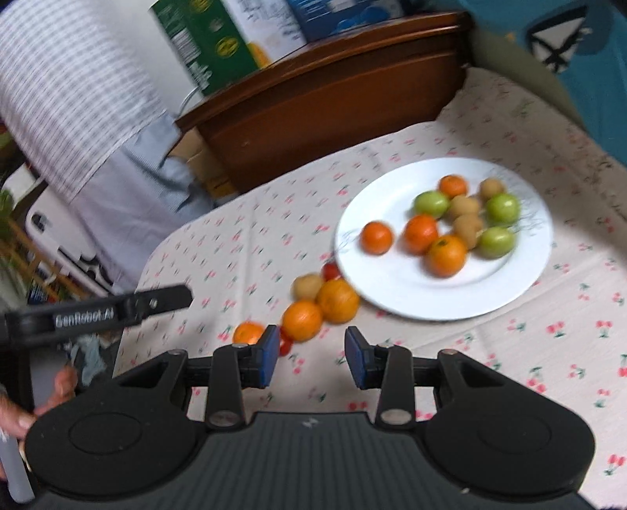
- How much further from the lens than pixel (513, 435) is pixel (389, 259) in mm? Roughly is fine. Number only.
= 207
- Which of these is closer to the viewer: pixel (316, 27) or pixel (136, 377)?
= pixel (136, 377)
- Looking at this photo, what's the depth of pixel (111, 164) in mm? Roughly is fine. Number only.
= 525
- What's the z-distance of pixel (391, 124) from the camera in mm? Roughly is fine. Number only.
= 406
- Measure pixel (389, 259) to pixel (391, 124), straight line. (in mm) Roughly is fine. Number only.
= 269
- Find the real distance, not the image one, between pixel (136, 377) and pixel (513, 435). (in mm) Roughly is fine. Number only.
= 98
